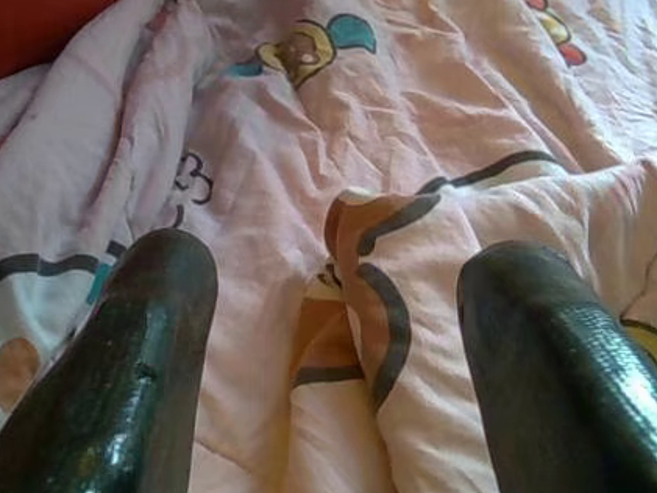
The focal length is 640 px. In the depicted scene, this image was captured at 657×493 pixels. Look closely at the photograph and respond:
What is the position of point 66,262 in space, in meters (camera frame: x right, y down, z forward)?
(-0.145, 0.009, 0.339)

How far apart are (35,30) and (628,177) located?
403 mm

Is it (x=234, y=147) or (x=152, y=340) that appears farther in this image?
(x=234, y=147)

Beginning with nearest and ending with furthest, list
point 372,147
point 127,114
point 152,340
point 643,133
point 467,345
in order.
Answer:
point 152,340, point 467,345, point 127,114, point 372,147, point 643,133

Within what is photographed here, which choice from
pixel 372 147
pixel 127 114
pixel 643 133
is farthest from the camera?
pixel 643 133

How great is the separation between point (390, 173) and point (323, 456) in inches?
9.36

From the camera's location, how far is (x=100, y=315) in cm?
7.4

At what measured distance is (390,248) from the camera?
335mm

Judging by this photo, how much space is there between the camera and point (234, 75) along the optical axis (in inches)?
20.02

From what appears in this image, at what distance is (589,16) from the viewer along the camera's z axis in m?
0.67

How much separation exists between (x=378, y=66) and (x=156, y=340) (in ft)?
1.62

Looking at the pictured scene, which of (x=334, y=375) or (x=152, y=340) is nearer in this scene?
(x=152, y=340)

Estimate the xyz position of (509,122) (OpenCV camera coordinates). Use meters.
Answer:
(0.144, -0.100, 0.511)

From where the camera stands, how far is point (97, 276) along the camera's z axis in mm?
353

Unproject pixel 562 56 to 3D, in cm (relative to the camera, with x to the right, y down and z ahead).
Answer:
(21.4, -17.4, 58.6)

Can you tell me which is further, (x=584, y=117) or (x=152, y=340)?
(x=584, y=117)

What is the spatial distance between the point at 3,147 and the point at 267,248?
16.5 centimetres

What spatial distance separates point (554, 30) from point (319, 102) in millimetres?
290

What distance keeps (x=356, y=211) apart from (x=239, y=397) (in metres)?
0.12

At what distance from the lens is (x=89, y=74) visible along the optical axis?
0.42 metres

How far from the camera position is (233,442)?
31.9 centimetres

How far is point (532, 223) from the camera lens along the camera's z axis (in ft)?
1.15

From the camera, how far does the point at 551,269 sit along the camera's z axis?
0.297ft
